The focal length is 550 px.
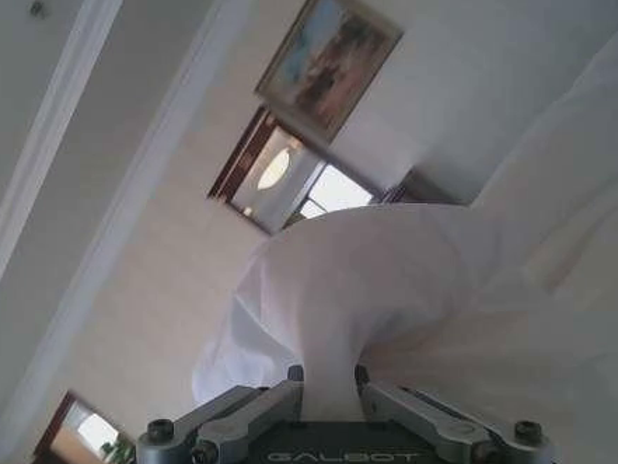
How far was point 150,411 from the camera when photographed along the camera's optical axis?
4.257 meters

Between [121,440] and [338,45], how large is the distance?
11.526 ft

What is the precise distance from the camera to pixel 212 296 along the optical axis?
388.3cm

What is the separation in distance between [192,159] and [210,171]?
150 millimetres

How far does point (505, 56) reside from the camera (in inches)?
119.10

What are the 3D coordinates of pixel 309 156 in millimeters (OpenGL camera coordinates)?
(-2, 465, -3419)

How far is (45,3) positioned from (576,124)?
7.392ft

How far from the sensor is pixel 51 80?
2650 millimetres

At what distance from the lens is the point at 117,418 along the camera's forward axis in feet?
14.441

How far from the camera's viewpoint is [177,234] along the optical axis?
12.580ft

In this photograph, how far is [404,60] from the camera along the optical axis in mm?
3165

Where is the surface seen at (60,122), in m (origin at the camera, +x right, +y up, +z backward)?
(-1.257, 0.553, -2.764)

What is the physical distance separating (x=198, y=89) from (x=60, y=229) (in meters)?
1.241

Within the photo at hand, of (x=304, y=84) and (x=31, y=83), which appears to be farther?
(x=304, y=84)

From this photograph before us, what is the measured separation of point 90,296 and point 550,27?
355.9 centimetres

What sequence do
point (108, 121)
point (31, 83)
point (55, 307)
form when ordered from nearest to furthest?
point (31, 83) → point (108, 121) → point (55, 307)

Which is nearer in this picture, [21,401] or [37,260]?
[37,260]

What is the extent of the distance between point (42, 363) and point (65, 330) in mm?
417

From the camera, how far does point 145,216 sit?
12.671ft

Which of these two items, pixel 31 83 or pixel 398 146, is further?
pixel 398 146

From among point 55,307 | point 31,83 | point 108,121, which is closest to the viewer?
point 31,83

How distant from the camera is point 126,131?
3358 millimetres

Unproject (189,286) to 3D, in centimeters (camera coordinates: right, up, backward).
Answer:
(-85.4, -39.4, -391.4)
